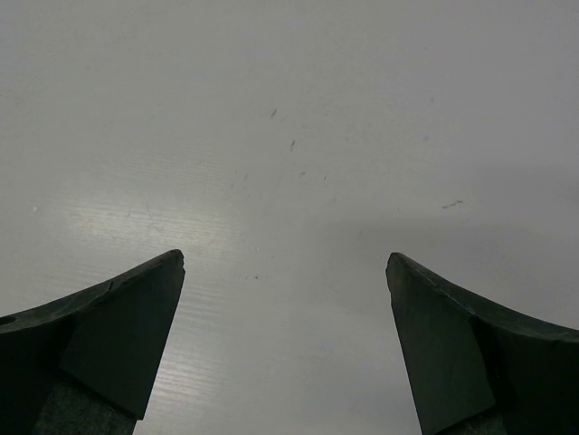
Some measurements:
Checking the point at [313, 198] against the point at [488, 410], the one with less depth is the point at [488, 410].
Checking the point at [411, 271] against the point at [113, 234], the one with less depth is the point at [411, 271].
The straight-line distance between the point at [488, 410] and the point at [238, 362] is 24.4 cm.
